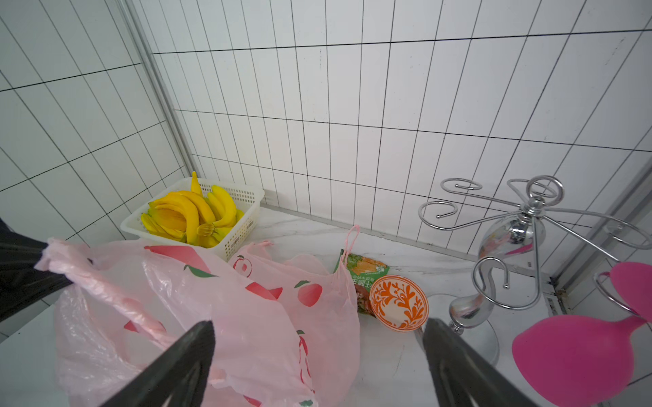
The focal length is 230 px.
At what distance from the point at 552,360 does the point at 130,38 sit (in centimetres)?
113.1

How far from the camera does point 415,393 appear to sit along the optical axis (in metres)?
0.394

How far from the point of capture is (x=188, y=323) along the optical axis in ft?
0.685

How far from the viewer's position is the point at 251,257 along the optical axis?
60.4 centimetres

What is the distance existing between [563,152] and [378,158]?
1.141ft

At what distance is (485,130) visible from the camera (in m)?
0.464

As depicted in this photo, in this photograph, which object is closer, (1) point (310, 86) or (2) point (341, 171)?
(1) point (310, 86)

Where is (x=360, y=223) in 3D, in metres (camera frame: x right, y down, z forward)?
(0.139, 0.061, 0.732)

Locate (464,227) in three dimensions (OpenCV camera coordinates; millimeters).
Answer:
(385, 59, 593)

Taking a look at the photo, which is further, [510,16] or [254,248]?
[254,248]

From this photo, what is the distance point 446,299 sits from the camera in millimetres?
500

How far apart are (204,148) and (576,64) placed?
3.185 feet

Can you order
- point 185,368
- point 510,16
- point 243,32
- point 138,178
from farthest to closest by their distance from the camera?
point 138,178, point 243,32, point 510,16, point 185,368

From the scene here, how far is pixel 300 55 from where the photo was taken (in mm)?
539

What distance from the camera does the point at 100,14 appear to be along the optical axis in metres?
0.617

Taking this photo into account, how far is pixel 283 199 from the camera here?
82.2 centimetres

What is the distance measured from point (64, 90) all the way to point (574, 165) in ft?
3.797

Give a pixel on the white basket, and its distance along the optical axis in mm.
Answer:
(243,228), 646 mm
